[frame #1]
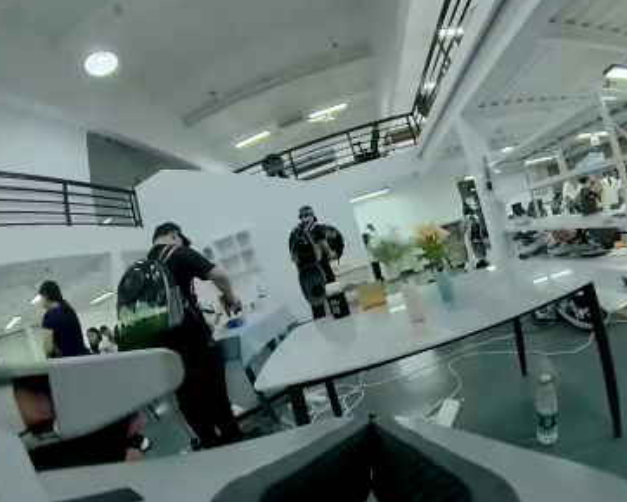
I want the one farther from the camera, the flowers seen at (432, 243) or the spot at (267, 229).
Of the flowers seen at (432, 243) and the spot at (267, 229), the one with the larger depth is the spot at (267, 229).
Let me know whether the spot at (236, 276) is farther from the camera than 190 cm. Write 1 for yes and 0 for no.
1
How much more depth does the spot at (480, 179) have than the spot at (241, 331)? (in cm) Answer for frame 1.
The depth of the spot at (480, 179) minus the depth of the spot at (241, 331) comes out to 129 cm.
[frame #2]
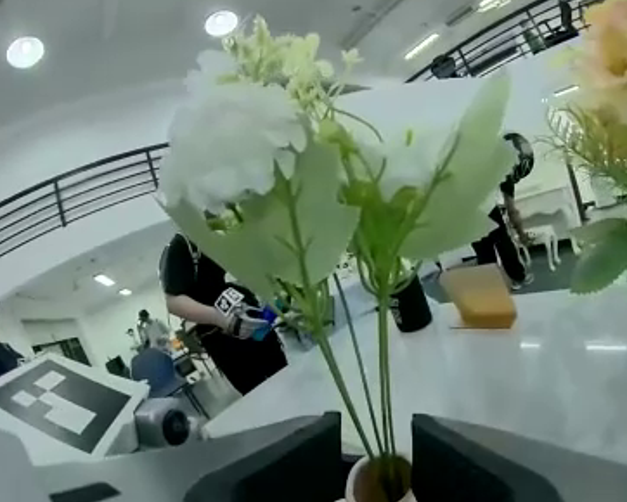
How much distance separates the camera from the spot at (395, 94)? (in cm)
The spot at (395, 94) has a depth from the camera of 351 cm.
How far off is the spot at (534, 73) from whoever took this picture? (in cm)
The range from the camera to the spot at (534, 73) is 286 cm.
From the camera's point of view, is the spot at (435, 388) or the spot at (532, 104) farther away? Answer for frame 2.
Of the spot at (532, 104) and the spot at (435, 388), the camera is farther from the spot at (532, 104).
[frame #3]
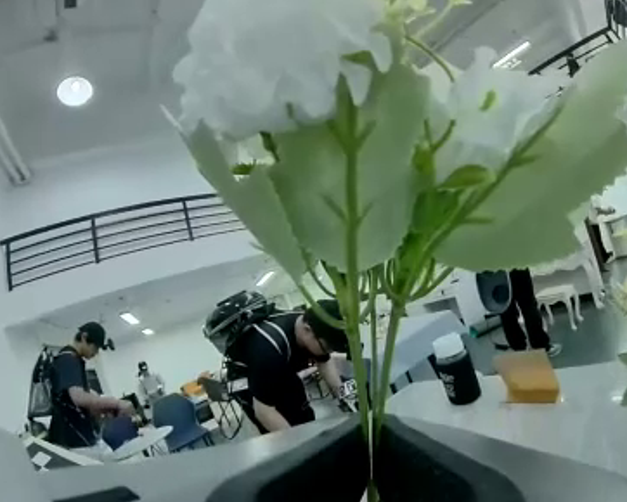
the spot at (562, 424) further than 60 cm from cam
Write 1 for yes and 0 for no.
0
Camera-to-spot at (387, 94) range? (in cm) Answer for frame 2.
From the lens, the spot at (387, 94) is about 362 cm away.
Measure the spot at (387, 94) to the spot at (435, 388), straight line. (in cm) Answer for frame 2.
The estimated distance from the spot at (435, 388) to the spot at (387, 94) is 429 cm.
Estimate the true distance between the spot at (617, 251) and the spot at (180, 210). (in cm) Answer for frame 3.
distance from the spot at (617, 251) to the spot at (180, 210) is roughly 770 cm
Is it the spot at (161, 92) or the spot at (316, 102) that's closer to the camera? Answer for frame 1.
Between the spot at (161, 92) and the spot at (316, 102), the one closer to the camera is the spot at (161, 92).
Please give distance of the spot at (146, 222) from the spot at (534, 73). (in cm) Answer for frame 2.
The spot at (534, 73) lies at a distance from the spot at (146, 222) of about 656 cm.
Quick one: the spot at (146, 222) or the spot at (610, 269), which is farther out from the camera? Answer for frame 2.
Comparing the spot at (610, 269) with the spot at (146, 222), the object at greater depth is the spot at (146, 222).
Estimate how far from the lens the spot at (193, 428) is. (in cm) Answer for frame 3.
The distance between the lens and the spot at (193, 428) is 224 cm.
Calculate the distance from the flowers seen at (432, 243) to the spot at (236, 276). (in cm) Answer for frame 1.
The 3D distance between the flowers seen at (432, 243) and the spot at (236, 276) comes to 402 cm.
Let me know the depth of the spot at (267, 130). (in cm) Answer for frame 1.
Measured from the camera, the spot at (267, 130) is 859 cm away.
